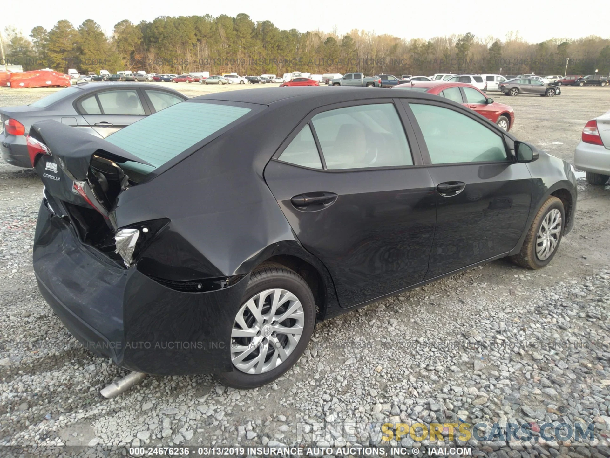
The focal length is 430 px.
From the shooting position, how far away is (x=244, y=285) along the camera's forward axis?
2152mm

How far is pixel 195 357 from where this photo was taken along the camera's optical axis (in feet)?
7.07

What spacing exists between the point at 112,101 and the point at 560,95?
40.2 m

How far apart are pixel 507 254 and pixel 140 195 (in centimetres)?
314

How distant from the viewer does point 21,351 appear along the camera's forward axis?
2.72m

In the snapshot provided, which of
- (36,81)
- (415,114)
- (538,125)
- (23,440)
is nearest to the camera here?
(23,440)

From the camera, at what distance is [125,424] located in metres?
2.20

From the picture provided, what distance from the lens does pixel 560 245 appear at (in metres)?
4.77

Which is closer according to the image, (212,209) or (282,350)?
(212,209)

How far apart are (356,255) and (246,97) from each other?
4.22 feet

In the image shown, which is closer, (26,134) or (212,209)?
(212,209)

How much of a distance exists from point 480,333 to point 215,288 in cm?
204

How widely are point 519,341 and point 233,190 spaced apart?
7.41ft

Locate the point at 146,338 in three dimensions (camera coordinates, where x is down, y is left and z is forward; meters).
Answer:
(0.53, 0.76, 2.06)

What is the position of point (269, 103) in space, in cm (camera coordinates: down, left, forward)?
(-76, 21, 259)

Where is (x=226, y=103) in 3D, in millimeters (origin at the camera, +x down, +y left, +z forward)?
(-836, 528, 2861)

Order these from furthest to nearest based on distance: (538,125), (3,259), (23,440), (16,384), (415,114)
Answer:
(538,125) → (3,259) → (415,114) → (16,384) → (23,440)

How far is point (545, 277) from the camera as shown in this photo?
400 cm

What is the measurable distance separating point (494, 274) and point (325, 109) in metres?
2.48

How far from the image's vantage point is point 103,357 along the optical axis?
7.13ft

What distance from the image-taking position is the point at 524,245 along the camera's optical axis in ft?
12.9

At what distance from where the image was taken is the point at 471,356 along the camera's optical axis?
284 centimetres

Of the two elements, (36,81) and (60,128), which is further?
(36,81)
